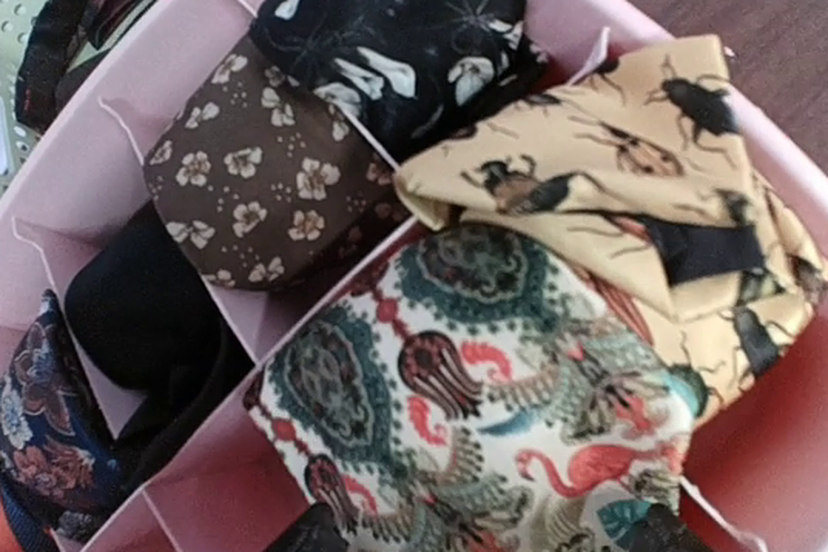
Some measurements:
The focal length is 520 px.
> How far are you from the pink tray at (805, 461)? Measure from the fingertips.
7.5 centimetres.
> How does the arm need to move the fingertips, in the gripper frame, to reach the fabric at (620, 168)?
Right by 2.1 centimetres, then up by 6.7 centimetres, then forward by 1.8 centimetres.
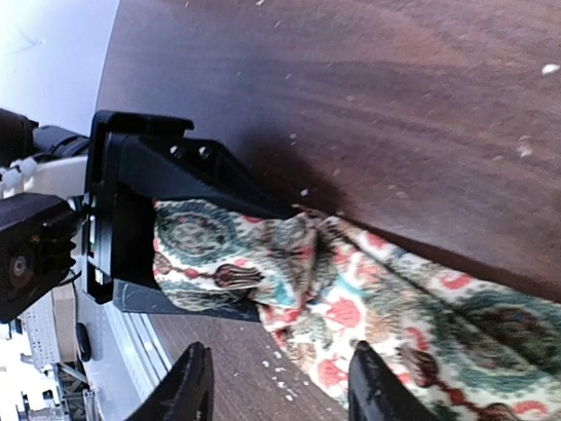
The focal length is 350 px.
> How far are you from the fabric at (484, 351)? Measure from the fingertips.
6.1 centimetres.
